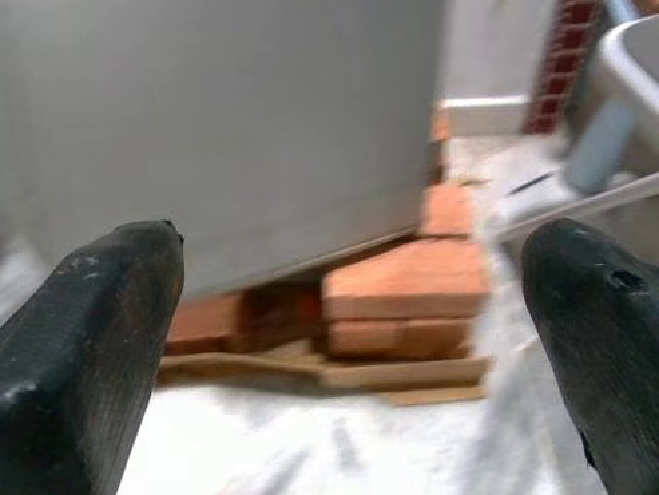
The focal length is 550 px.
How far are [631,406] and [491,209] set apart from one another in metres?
1.02

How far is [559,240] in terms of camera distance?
0.09m

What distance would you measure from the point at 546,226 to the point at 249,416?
0.83 metres

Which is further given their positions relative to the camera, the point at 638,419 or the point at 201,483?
the point at 201,483

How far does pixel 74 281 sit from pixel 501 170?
1118mm

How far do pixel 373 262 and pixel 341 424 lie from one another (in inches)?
10.24

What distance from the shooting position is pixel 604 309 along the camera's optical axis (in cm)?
7.6

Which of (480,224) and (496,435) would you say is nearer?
(496,435)

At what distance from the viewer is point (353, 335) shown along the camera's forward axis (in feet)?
2.58

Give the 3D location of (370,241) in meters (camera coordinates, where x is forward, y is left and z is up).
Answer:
(0.791, -0.059, 0.009)

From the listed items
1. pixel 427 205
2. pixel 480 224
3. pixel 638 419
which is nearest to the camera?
pixel 638 419

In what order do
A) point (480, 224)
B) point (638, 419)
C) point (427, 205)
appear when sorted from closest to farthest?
1. point (638, 419)
2. point (427, 205)
3. point (480, 224)

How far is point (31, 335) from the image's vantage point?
62mm

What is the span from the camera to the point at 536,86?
106.7 centimetres

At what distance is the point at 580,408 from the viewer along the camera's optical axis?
8.5 cm

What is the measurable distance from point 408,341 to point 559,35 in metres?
0.64

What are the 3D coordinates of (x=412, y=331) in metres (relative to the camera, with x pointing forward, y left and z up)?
(0.787, -0.118, -0.120)

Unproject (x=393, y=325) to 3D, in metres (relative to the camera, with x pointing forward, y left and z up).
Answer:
(0.778, -0.090, -0.111)

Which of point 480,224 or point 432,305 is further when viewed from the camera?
point 480,224

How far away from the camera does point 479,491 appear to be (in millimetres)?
766

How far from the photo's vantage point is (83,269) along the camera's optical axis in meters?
0.07

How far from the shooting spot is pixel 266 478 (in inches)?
31.66

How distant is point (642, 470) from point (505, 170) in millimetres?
1098
